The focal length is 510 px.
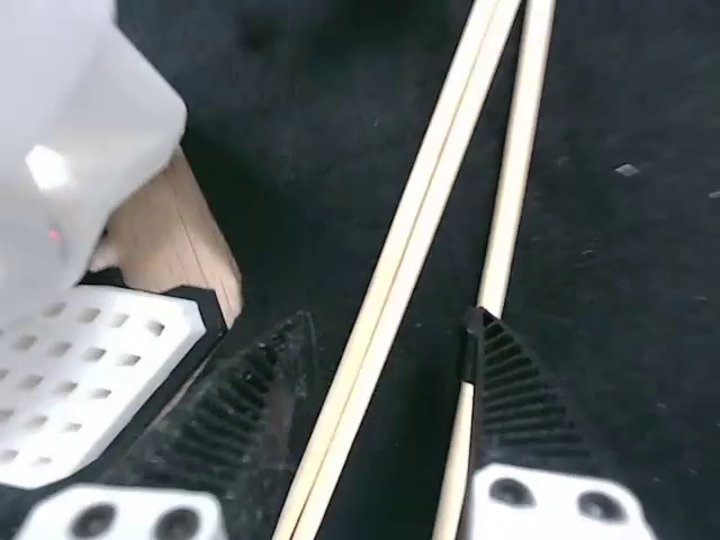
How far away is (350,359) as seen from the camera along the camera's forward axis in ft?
0.485

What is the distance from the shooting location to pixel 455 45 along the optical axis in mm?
153

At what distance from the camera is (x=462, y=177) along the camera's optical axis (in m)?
0.151

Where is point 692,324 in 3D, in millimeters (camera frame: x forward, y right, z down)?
(145, 96, 17)

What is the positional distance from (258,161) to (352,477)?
0.317 feet

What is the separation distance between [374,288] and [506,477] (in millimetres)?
77

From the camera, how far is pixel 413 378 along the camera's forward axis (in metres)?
0.148

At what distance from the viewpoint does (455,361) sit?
14.8cm

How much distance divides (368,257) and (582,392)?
0.072 meters

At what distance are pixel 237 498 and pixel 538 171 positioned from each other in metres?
0.119

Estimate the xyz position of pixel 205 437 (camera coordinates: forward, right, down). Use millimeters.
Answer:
(91, -26, 31)

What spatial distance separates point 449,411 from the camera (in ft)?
0.481

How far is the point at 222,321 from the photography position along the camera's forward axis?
150 mm

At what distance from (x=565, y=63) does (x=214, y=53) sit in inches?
4.14

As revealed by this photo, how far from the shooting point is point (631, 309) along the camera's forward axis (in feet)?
0.479

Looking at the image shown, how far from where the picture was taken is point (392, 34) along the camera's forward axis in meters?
0.153

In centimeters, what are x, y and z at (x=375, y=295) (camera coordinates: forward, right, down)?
(14.9, 0.6, 0.9)
